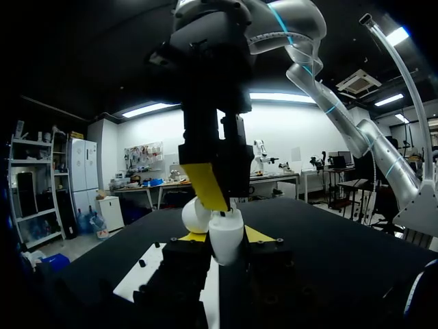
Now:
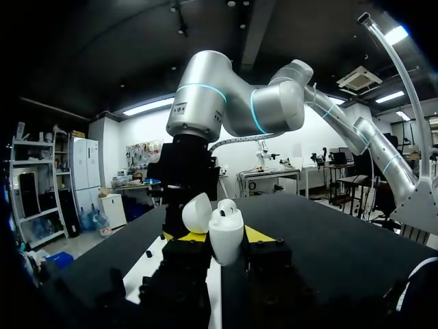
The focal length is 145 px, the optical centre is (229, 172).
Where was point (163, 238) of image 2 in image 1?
[158, 246]
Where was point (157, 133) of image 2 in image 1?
[156, 136]
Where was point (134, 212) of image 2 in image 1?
[132, 215]
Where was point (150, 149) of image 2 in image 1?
[148, 151]
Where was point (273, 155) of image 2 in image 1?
[272, 159]
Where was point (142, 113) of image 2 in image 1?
[141, 115]
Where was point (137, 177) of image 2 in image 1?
[135, 180]
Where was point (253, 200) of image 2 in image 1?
[252, 204]
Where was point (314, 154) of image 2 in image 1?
[313, 158]
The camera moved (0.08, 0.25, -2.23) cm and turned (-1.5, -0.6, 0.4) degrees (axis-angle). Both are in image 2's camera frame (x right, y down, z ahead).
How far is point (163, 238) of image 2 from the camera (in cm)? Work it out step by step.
In image 1: (158, 246)
Lens distortion: too large to triangulate
Depth by eye ≈ 29.3 cm
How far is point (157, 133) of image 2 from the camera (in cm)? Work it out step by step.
In image 1: (156, 136)
Lens distortion: too large to triangulate
Depth by eye ≈ 304.8 cm
